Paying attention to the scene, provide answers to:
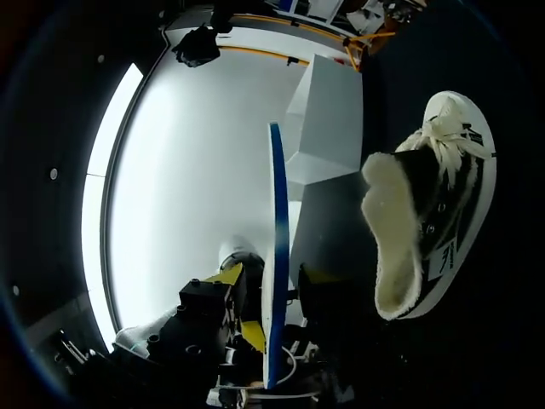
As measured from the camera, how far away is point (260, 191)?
1.57 metres

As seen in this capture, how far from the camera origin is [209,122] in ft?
4.94

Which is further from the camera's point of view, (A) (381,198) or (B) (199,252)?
(B) (199,252)

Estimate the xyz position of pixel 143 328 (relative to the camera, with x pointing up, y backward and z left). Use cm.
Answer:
(-123.4, -107.2, 127.5)

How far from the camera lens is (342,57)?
1480 mm

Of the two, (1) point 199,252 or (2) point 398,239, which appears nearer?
(2) point 398,239

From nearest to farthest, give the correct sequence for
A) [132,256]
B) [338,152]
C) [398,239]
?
[398,239] → [338,152] → [132,256]

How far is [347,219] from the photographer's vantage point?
36.1 cm

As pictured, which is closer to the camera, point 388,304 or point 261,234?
point 388,304

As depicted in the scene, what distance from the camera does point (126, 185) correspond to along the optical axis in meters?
1.43

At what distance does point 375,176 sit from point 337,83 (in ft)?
1.11

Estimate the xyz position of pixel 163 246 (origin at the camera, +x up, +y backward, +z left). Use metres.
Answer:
(-0.432, -1.487, 1.073)

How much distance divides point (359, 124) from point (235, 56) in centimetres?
194.9

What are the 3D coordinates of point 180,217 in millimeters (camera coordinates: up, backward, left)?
(-141, -1504, 856)

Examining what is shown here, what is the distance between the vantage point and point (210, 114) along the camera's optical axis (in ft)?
4.93

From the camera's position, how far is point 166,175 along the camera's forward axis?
1.48 metres

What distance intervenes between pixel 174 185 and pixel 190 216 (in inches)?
12.78

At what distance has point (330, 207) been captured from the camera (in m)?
0.46

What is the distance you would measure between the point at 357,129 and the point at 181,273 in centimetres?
181.3

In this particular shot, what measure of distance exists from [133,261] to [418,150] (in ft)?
7.31

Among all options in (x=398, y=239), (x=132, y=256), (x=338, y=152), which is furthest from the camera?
(x=132, y=256)

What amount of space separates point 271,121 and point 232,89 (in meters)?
0.54

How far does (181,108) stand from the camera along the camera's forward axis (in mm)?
1472
